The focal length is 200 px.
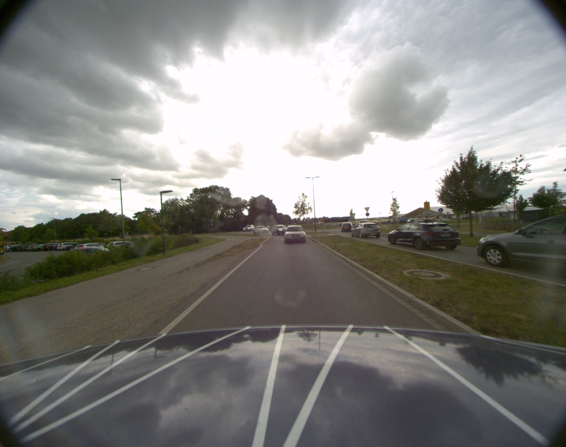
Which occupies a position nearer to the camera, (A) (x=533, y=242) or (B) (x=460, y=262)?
(A) (x=533, y=242)

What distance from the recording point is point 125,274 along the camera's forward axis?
8.48 m

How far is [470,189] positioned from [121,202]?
31338 millimetres

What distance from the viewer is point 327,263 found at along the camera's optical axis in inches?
317

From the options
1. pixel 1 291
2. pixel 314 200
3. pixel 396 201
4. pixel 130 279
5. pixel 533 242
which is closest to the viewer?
pixel 533 242

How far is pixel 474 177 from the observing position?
14540 millimetres

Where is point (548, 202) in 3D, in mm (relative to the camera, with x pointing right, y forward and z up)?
(43680, 32849, 3835)

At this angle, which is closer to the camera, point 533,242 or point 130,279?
point 533,242

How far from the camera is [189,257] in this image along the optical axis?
1203cm

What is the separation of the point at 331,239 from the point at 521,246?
41.3 ft

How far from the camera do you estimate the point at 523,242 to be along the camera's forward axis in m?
5.43

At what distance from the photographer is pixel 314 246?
1405 cm

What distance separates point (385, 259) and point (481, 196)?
1231 cm

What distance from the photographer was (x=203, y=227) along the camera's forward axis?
6915 cm

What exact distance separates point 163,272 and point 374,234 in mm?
16031

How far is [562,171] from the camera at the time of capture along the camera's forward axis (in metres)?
20.3

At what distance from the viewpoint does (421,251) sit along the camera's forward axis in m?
10.1

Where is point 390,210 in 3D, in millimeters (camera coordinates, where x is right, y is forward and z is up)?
(18681, 34892, 2706)

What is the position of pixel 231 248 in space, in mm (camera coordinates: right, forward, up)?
(-3923, 14779, -1672)

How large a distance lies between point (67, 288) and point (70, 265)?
229 inches

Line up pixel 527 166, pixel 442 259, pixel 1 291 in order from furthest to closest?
pixel 527 166 → pixel 1 291 → pixel 442 259

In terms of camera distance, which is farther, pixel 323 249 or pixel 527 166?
pixel 527 166

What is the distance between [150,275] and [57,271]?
7.14m
